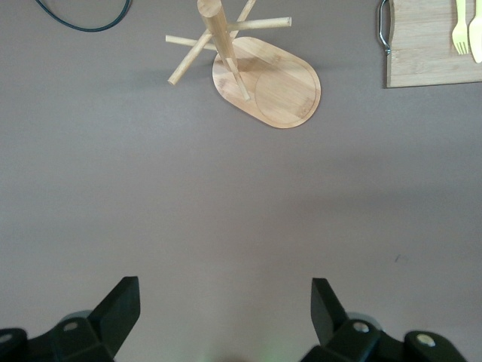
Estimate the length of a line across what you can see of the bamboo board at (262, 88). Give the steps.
Real size ≈ 13.6 cm
Endpoints: (250, 114), (282, 49)
Size in pixels = √((282 - 250)² + (114 - 49)²) = 72 px
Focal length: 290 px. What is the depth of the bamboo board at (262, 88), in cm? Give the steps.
Distance = focal length × real size / size in pixels = 290 × 13.6 / 72 = 54.8 cm
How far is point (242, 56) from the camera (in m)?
0.560
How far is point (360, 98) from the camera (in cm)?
57.7
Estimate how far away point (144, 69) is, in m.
0.580
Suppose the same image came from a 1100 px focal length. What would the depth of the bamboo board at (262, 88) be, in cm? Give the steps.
Distance = focal length × real size / size in pixels = 1100 × 13.6 / 72 = 207.8 cm
